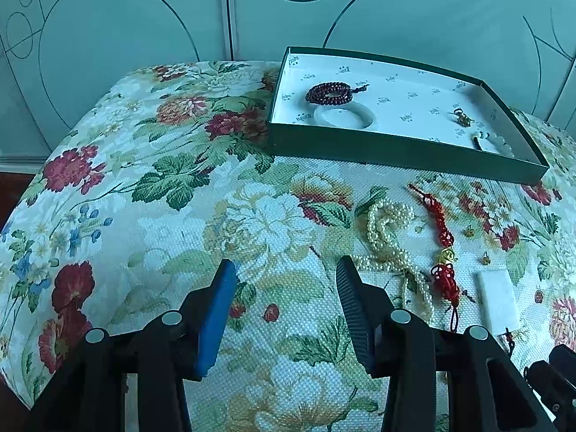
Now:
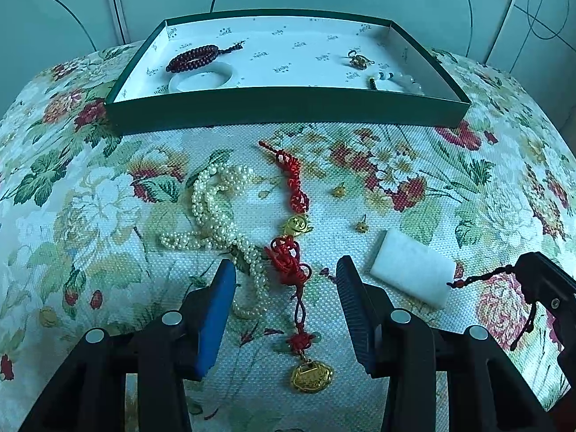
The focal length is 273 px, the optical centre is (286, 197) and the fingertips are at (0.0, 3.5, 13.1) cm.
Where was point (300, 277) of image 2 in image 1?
[457, 296]
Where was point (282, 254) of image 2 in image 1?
[444, 278]
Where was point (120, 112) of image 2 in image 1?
[283, 135]
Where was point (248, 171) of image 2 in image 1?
[411, 209]
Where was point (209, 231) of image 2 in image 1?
[389, 256]
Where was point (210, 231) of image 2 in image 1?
[391, 256]
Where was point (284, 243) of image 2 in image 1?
[444, 269]
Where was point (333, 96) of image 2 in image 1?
[459, 154]
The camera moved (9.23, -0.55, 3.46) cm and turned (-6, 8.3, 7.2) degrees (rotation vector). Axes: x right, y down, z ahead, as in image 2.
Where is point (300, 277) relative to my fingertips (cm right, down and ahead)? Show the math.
Match in image 1: (457, 296)
Lens distortion: too large to triangulate
Depth ≈ 13.8 cm
Right of the camera ≈ 0.7 cm
Down from the camera ≈ 4.2 cm
Offset = (right, down, depth) − fingertips = (0.7, 4.2, 13.8) − (0.0, 3.5, 13.1) = (0.7, 0.7, 0.7) cm
Between the fingers? maybe
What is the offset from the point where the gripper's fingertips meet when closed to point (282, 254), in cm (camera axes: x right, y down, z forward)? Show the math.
Match in image 1: (444, 278)
Lens distortion: too large to triangulate
Depth ≈ 14.1 cm
Right of the camera = (x − centre x) × depth / focal length = (282 − 286) × 14.1 / 273 = -0.2 cm
Down from the camera = (y − centre y) × depth / focal length = (254 − 197) × 14.1 / 273 = 2.9 cm
Offset = (right, down, depth) − fingertips = (-0.2, 2.9, 14.1) − (0.0, 3.5, 13.1) = (-0.2, -0.6, 1.0) cm
Between the fingers? maybe
